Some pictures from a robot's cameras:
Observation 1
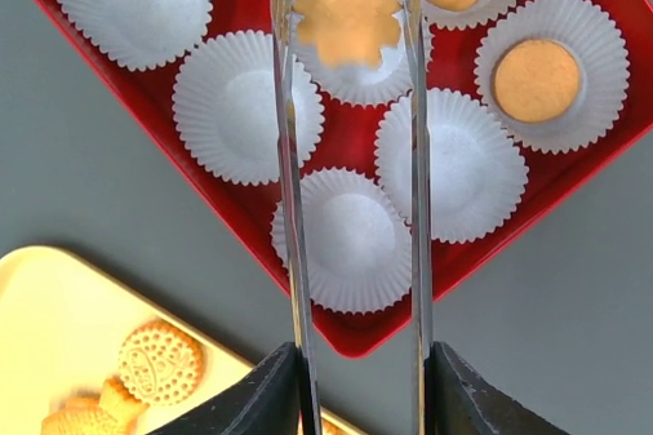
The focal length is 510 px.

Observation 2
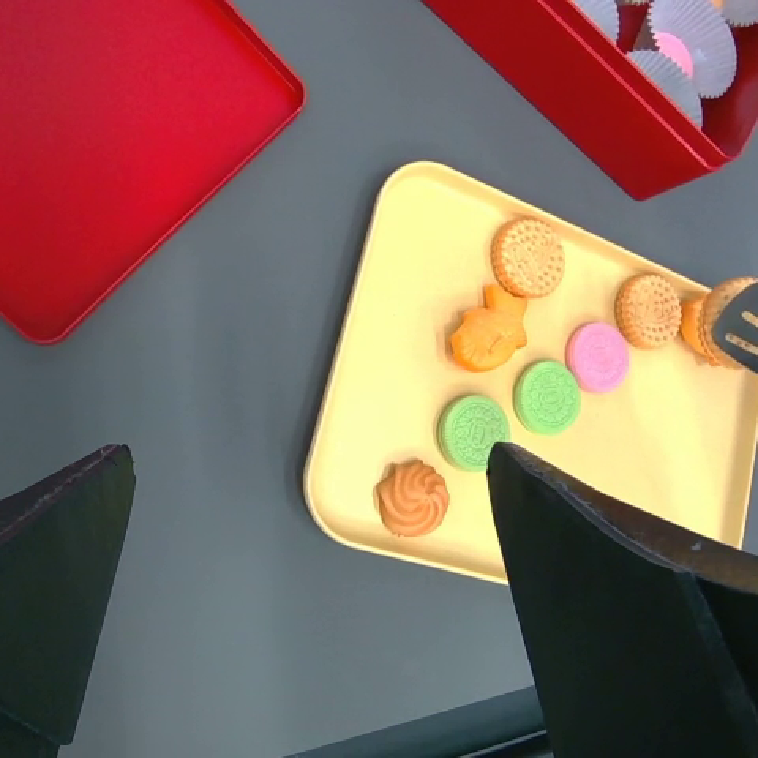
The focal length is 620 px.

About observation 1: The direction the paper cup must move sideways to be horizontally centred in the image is left.
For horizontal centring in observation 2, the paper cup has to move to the left.
